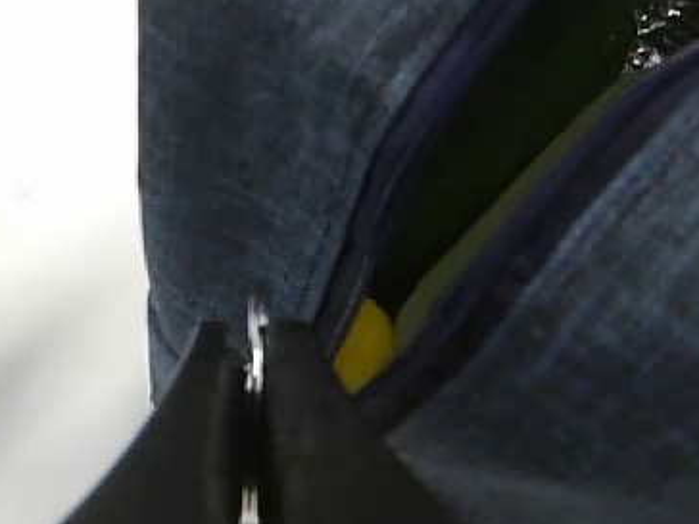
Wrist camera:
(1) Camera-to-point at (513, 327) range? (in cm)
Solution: The point at (513, 327) sits about 10.8 cm away.
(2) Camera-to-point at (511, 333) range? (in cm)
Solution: The point at (511, 333) sits about 10.9 cm away.
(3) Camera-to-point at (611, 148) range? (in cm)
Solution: The point at (611, 148) sits about 10.7 cm away.
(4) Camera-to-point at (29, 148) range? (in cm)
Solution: The point at (29, 148) sits about 38.9 cm away.
